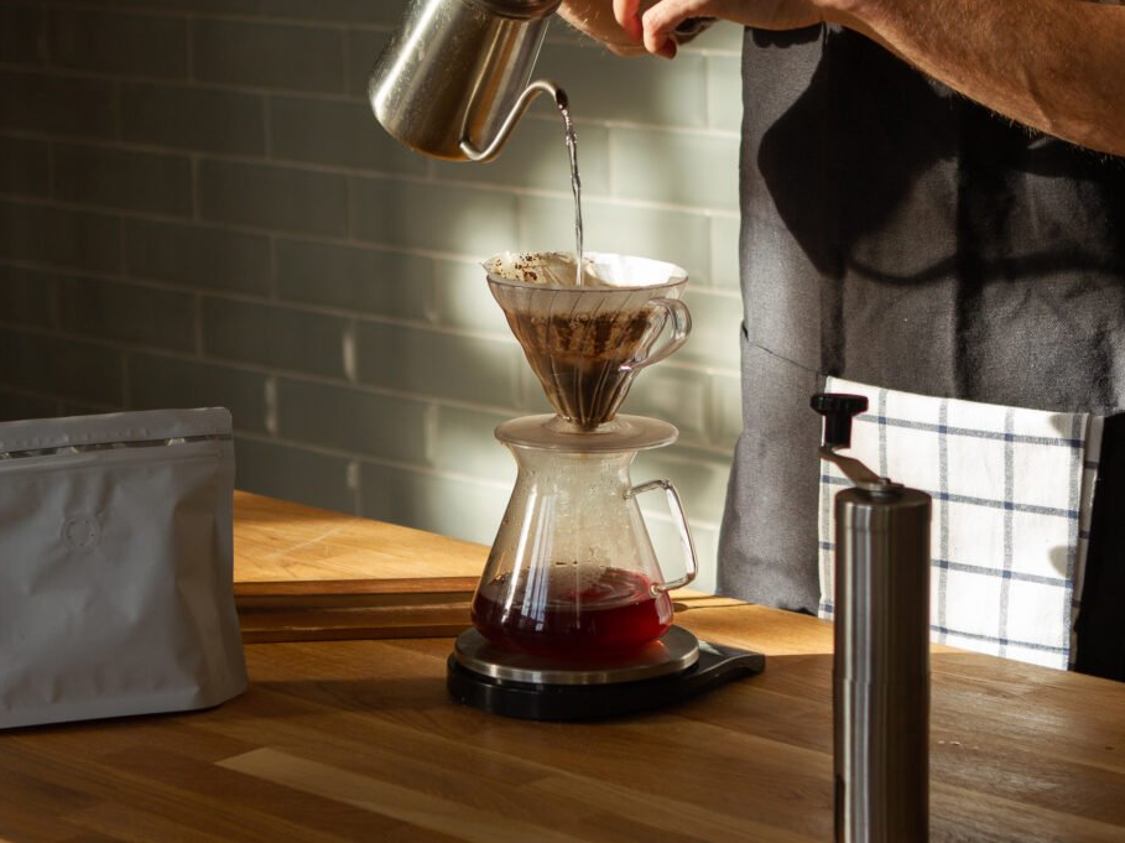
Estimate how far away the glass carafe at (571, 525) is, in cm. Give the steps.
Opposite edges: (618, 415), (618, 664)
Physical size ≈ 14.6 cm
Size in the image = 664 − 415 = 249 px
Focal length ≈ 3980 px
Distance = focal length × physical size ÷ size in the image = 3980 × 14.6 ÷ 249 = 233.4 cm
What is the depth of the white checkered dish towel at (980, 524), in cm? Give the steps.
Opposite edges: (818, 505), (1088, 544)
Physical size ≈ 18.6 cm
Size in the image = √((1088 − 818)² + (544 − 505)²) = 273 px
Distance = focal length × physical size ÷ size in the image = 3980 × 18.6 ÷ 273 = 271.2 cm
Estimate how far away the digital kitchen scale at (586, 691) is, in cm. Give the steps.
Opposite edges: (447, 675), (765, 669)
Physical size ≈ 18.5 cm
Size in the image = √((765 − 447)² + (675 − 669)²) = 318 px
Distance = focal length × physical size ÷ size in the image = 3980 × 18.5 ÷ 318 = 231.5 cm
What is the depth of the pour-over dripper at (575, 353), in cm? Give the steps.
Opposite edges: (485, 279), (687, 279)
Physical size ≈ 11.8 cm
Size in the image = 687 − 485 = 202 px
Distance = focal length × physical size ÷ size in the image = 3980 × 11.8 ÷ 202 = 232.5 cm
